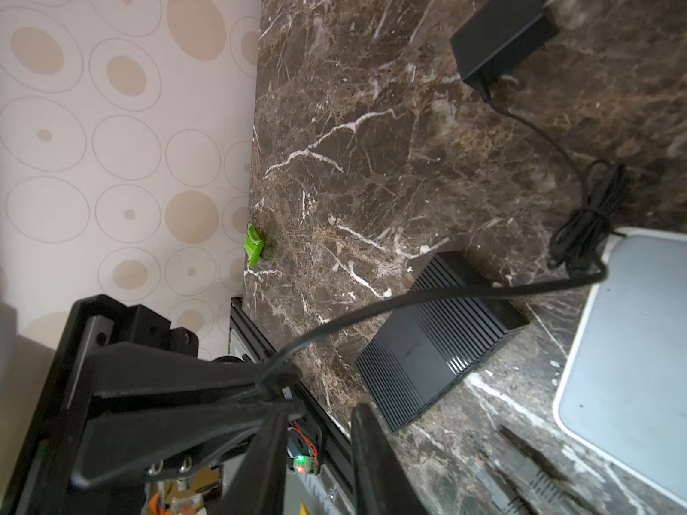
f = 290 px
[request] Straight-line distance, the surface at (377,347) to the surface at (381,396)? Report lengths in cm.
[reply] 4.1 cm
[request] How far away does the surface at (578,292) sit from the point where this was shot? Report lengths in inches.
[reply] 7.0 in
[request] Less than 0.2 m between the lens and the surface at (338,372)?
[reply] no
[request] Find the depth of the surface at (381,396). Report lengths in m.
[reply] 0.265 m
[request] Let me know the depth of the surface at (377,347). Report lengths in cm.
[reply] 26.7 cm
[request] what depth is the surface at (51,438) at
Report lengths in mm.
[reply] 97 mm
